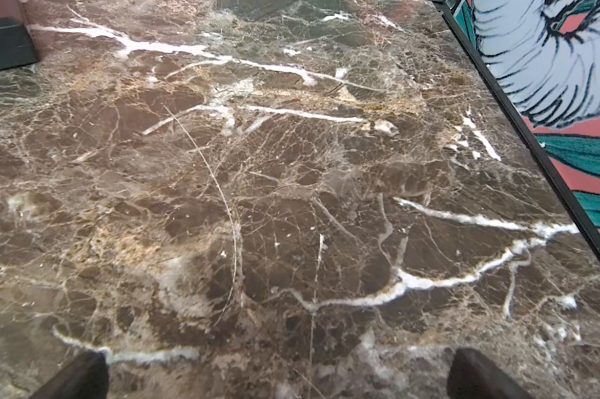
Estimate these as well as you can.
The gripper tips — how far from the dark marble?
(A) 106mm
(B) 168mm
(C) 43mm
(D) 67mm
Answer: A
